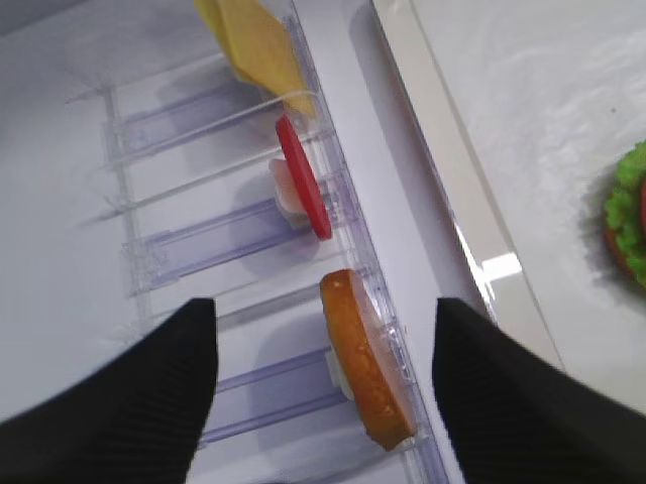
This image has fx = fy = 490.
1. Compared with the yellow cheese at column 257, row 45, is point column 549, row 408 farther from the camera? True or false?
False
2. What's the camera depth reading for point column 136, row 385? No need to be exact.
~8 cm
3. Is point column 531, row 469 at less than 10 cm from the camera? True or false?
True
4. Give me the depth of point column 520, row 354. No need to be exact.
~9 cm
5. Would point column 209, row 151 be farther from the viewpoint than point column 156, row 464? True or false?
True
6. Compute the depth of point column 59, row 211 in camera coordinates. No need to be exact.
~41 cm
